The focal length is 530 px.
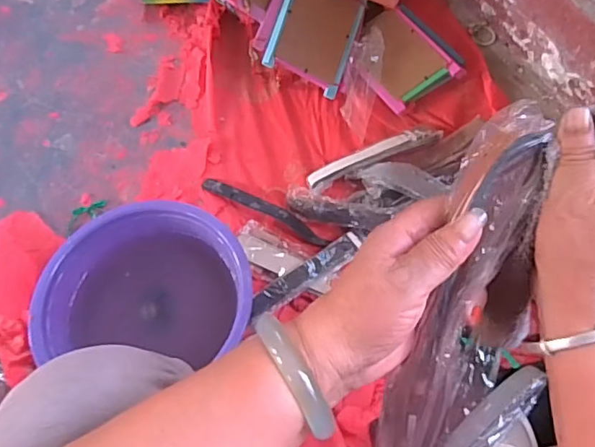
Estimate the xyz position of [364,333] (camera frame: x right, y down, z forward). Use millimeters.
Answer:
(36, 57, 283)

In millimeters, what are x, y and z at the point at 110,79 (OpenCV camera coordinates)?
(-369, -290, 1074)

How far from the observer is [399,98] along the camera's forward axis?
0.987m

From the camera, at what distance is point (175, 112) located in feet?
3.386

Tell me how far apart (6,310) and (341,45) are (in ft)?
2.355

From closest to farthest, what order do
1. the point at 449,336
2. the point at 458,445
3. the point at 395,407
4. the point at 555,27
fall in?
the point at 449,336 → the point at 395,407 → the point at 458,445 → the point at 555,27

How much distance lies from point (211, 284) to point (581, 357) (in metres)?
0.646

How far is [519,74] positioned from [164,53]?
2.430ft

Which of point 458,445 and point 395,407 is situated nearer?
point 395,407

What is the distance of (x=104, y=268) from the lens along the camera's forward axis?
0.824 m

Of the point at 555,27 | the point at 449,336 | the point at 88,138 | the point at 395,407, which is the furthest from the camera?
the point at 88,138

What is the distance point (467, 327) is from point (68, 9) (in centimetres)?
117.6

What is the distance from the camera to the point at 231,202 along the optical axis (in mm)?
930

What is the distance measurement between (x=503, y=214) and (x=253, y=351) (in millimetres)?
157

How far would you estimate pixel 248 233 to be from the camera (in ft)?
2.954

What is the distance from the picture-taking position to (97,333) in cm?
82.0

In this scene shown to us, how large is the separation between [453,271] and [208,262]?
23.84 inches

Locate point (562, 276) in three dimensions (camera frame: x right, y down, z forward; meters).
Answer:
(0.140, 0.028, 0.271)

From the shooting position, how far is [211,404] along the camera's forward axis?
0.284 metres

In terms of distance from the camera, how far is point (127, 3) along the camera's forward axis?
116.2cm

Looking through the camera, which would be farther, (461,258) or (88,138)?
(88,138)

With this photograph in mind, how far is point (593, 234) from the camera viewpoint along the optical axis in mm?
255
